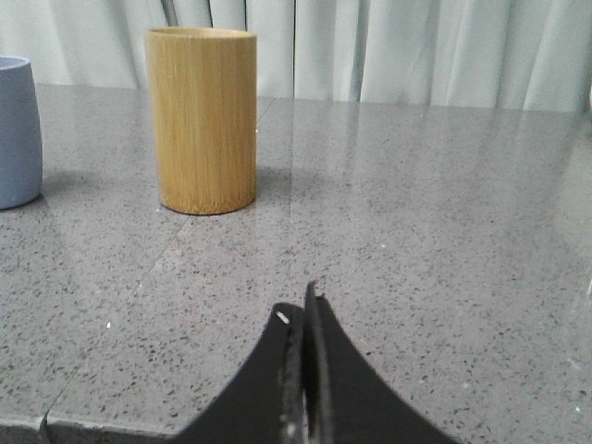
How much distance separates the camera from pixel [441, 47]?
(1) 17.0 cm
(2) 8.3 cm
(3) 71.3 cm
(4) 34.8 cm
3
How much distance separates the camera from pixel [126, 209]?
(1) 36.6 cm
(2) 58.0 cm
1
How much distance separates the camera from pixel [277, 397]?
(1) 7.3 cm
(2) 3.4 cm
(3) 1.6 cm
(4) 0.7 cm
1
How much distance separates the camera from pixel [154, 410]?
(1) 30.0 cm
(2) 19.4 cm
(3) 8.1 cm
(4) 12.6 cm
2
How much distance separates the camera from pixel [196, 169]?
(1) 34.2 cm
(2) 23.8 cm
(3) 16.5 cm
(4) 11.5 cm
1
How much distance separates the camera from pixel [291, 85]?
(1) 46.5 cm
(2) 28.7 cm
(3) 75.3 cm
(4) 121.9 cm
3
Where along the depth axis is pixel [503, 348], counting from the camera?
(1) 51.0 cm
(2) 34.5 cm
(3) 23.4 cm
3
